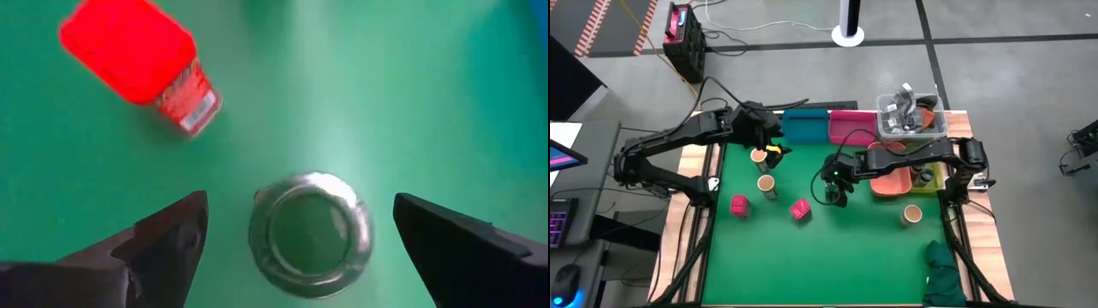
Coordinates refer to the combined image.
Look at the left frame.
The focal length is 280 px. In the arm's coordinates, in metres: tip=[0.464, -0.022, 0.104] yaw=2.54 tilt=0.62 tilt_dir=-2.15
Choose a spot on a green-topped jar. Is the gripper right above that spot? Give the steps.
Green-topped jar: pixel (310, 233)
Going straight down, the gripper lands at: (304, 203)
Error right in the picture ≈ 0.002 m
Error up in the picture ≈ -0.011 m
Picture right, in the arm's axes = (cos(yaw), sin(yaw)) = (cos(2.54), sin(2.54)) = (-0.824, 0.566)
Picture up, in the arm's axes = (-sin(yaw), cos(yaw)) = (-0.566, -0.824)
Move = error right × picture right + error up × picture up = 0.002 × (-0.824, 0.566) + (-0.011) × (-0.566, -0.824) = (0.005, 0.010) m
Target = tip + move = (0.464, -0.022) + (0.005, 0.010) = (0.469, -0.012) m
Distance to move = √(0.005² + 0.010²) = 0.011 m
Lined up (within 0.02 m)? 0.011 < 0.02, so yes
